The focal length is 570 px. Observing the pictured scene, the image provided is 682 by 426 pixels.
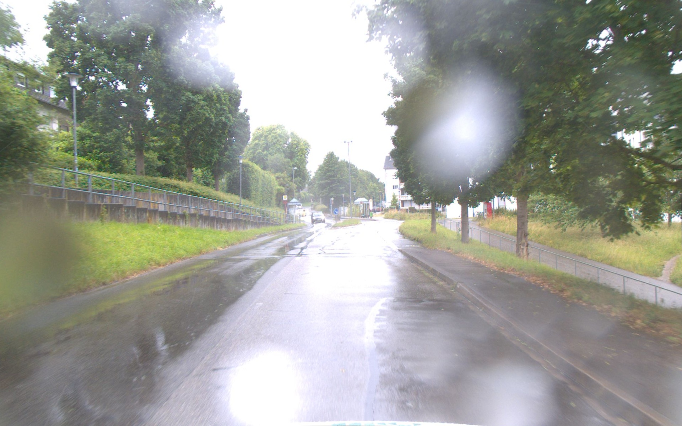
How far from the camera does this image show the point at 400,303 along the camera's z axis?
29.8ft

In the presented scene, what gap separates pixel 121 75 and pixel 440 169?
52.6 ft

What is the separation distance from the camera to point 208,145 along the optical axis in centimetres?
3755

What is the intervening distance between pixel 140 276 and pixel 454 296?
25.3 feet

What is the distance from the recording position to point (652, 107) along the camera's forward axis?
19.9 feet

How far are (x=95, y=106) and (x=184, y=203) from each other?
7.50 meters

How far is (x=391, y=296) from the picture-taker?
990 centimetres

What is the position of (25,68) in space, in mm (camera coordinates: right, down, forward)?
(-5998, -2521, 10725)

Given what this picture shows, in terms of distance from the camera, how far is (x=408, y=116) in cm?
2571

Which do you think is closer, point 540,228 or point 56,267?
point 56,267

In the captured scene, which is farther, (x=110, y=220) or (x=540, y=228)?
(x=540, y=228)

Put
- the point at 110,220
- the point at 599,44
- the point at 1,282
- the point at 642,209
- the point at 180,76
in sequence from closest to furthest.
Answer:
the point at 599,44 < the point at 1,282 < the point at 642,209 < the point at 110,220 < the point at 180,76

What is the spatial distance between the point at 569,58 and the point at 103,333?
7163 millimetres

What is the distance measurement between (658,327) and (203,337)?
543 cm

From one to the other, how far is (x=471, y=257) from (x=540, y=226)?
29.9 metres

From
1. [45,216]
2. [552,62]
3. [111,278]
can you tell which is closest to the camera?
[552,62]

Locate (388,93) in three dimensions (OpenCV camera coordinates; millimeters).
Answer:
(1862, -4945, 25552)

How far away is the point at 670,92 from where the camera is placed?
613cm

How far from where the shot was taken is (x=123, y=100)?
27586 mm

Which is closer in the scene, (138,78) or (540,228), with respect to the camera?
(138,78)

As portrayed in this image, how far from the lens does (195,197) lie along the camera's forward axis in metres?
33.4

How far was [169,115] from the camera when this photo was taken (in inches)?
1142

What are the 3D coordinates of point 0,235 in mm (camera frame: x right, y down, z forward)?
(-6630, 469, 10979)
